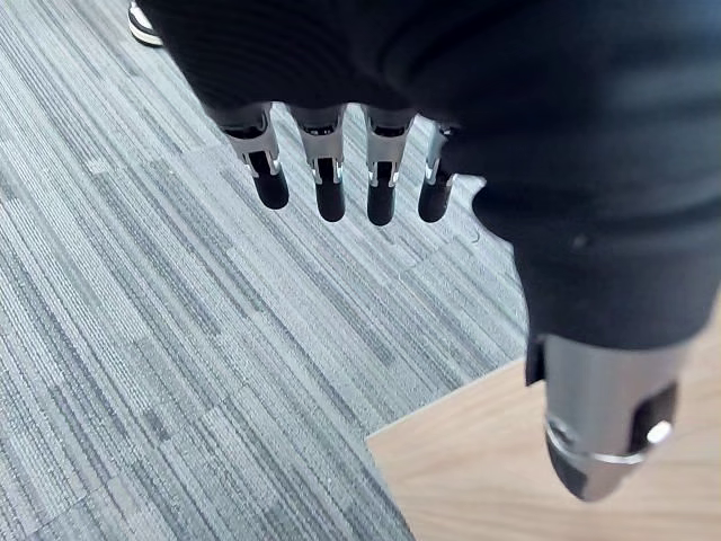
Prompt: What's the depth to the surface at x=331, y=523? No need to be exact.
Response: Approx. 0.46 metres

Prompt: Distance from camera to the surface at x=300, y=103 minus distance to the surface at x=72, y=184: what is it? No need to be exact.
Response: Approx. -0.52 metres

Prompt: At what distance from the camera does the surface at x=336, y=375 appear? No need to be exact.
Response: Approx. 0.56 metres

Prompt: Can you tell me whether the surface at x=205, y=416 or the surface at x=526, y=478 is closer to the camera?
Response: The surface at x=526, y=478

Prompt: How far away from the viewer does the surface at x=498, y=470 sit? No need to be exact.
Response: Approx. 0.27 metres

